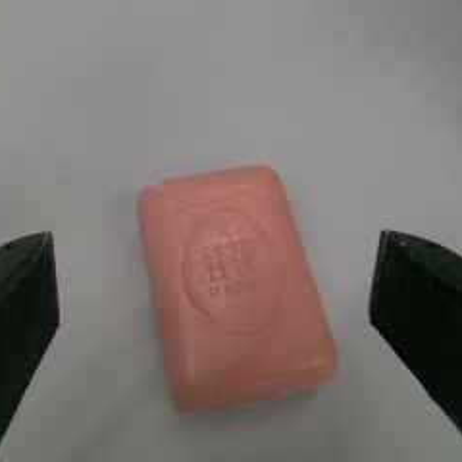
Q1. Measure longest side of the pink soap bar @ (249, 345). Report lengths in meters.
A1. Approximately 0.075 meters.

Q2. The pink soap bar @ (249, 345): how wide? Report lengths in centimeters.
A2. Approximately 5.1 centimeters.

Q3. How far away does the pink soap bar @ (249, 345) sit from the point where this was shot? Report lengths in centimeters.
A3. Approximately 12.5 centimeters.

